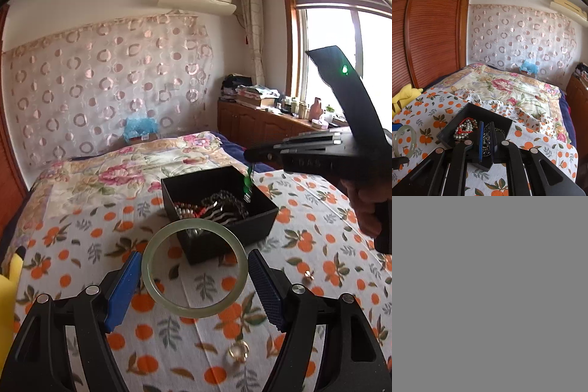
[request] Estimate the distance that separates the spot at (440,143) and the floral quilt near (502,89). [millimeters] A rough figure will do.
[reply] 826 mm
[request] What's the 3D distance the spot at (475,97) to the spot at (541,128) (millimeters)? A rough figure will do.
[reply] 498 mm
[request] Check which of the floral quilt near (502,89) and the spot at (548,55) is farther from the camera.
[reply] the spot at (548,55)
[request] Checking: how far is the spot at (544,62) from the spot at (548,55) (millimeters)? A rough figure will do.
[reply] 167 mm
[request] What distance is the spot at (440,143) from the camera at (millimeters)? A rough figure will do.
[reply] 198 mm
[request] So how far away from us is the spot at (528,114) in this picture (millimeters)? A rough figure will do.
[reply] 613 mm
